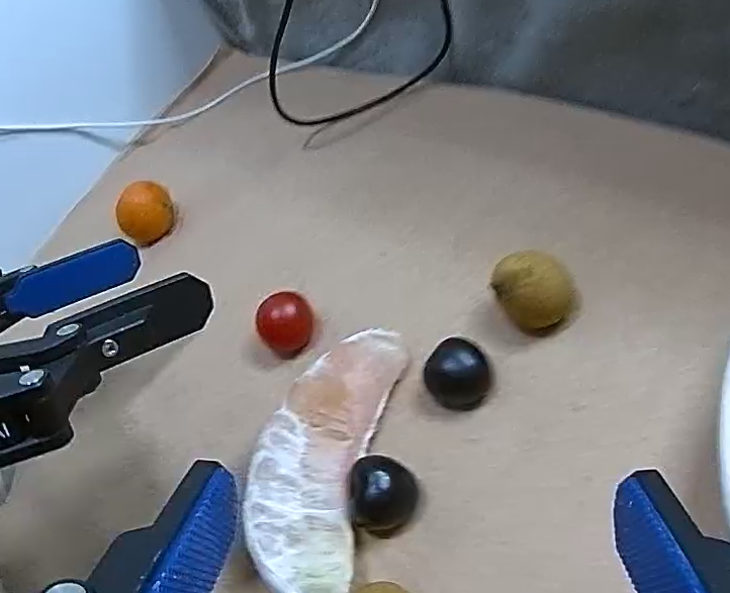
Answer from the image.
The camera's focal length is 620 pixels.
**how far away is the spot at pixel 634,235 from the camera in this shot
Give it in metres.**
Roughly 0.228 m.

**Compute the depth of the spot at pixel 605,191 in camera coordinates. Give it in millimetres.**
Its depth is about 248 mm.

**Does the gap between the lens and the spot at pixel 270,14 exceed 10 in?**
Yes

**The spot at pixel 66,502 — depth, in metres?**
It's about 0.258 m away.

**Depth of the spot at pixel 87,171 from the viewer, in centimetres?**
About 43.4 cm from the camera.

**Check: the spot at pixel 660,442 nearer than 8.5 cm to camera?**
No

